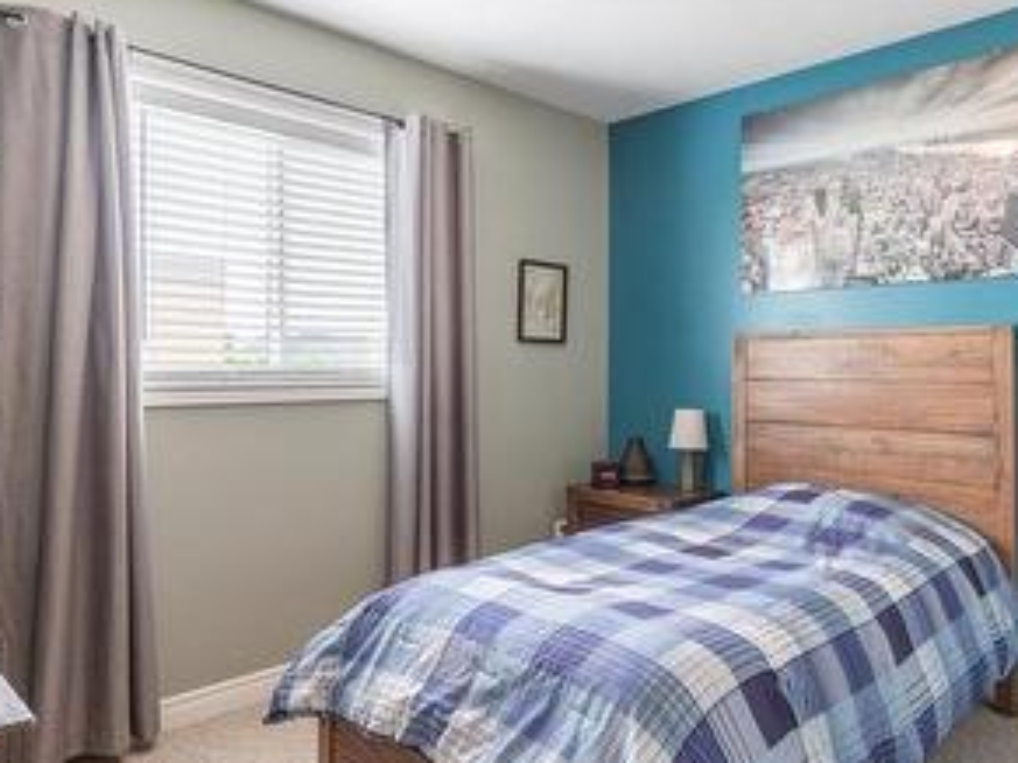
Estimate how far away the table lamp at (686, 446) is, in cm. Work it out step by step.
Edges: (688, 407), (688, 496)
Real span ≈ 38.9 cm
Apparent span = 496 - 407 = 89 px
Focal length ≈ 820 px
Distance = focal length · real span / apparent span = 820 · 38.9 / 89 = 358.4 cm
